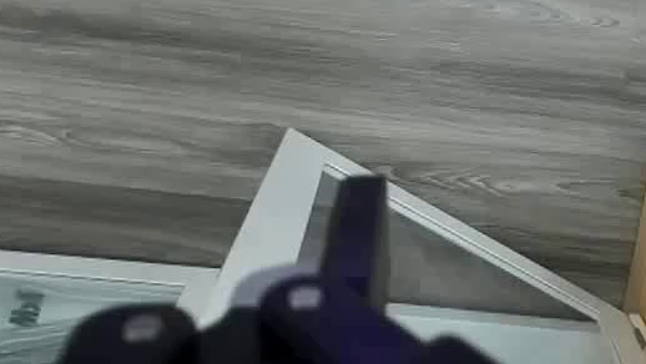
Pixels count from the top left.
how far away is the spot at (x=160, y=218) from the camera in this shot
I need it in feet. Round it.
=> 5 feet
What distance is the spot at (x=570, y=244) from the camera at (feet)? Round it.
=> 5 feet
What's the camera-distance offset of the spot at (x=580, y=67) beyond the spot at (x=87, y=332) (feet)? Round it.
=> 4 feet
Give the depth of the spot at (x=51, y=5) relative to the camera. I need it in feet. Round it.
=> 5 feet
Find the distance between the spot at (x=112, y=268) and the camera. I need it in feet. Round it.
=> 5 feet
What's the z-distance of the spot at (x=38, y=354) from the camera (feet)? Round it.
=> 5 feet
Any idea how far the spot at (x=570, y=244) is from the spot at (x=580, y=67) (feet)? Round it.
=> 1 foot
